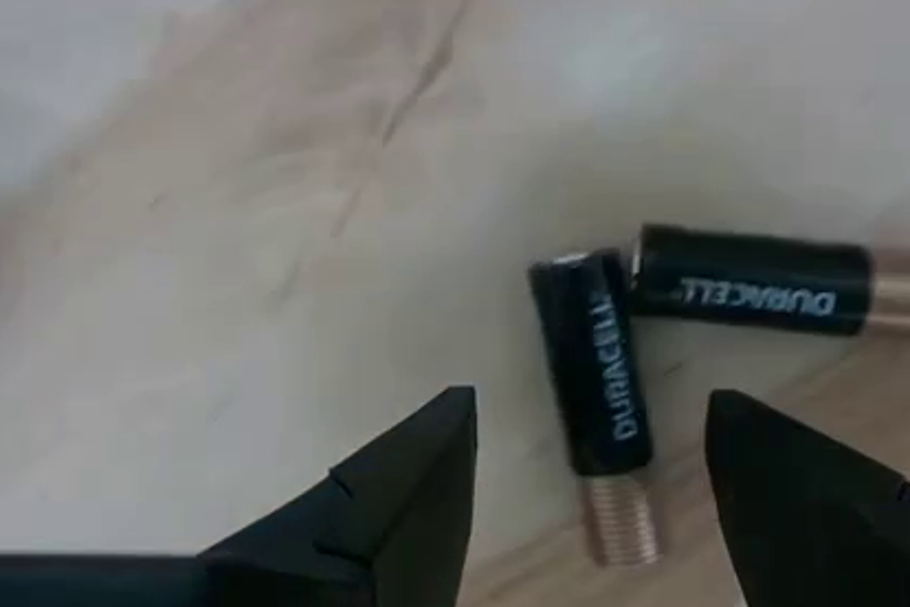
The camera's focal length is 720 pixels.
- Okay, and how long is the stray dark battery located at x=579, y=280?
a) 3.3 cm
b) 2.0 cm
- a) 3.3 cm
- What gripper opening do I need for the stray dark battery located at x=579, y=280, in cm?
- 1.2 cm
